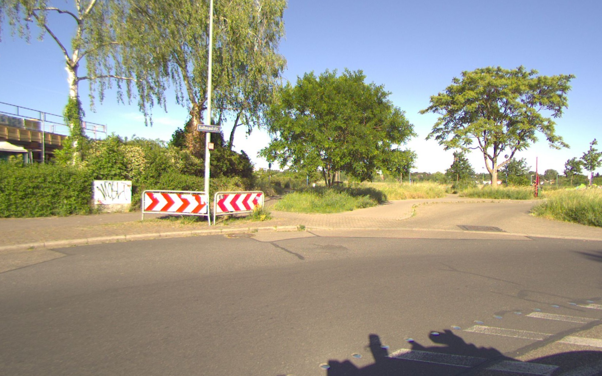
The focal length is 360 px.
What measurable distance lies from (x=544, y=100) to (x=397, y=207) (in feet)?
70.9

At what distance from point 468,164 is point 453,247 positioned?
76.6m

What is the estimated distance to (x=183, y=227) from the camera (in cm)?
1026

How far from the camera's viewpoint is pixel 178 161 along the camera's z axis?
1693cm

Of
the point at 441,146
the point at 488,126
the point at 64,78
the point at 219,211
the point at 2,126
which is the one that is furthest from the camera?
the point at 441,146

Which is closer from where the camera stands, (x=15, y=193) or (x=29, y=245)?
(x=29, y=245)

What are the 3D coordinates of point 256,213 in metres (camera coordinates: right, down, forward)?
(-1.43, 0.79, 11.86)

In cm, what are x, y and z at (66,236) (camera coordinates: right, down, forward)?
(-515, 102, 823)

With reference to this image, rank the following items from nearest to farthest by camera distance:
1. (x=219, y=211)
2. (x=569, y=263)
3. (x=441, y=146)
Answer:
1. (x=569, y=263)
2. (x=219, y=211)
3. (x=441, y=146)

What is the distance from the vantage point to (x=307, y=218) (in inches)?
474

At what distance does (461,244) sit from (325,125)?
1023cm

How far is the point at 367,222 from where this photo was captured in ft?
37.9

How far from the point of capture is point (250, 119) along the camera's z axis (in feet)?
72.5

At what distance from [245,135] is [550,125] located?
27.2 meters

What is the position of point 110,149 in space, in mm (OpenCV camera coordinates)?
(-6845, -1355, 13352)

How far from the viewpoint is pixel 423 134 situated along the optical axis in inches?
1377

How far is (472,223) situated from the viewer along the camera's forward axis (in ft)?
39.1

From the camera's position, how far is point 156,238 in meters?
8.52

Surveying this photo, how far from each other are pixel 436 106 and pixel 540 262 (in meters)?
32.2

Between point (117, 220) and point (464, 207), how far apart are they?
1726cm

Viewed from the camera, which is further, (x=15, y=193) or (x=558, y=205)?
(x=558, y=205)

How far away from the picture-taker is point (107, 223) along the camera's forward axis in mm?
9675

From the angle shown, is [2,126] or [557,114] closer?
[2,126]
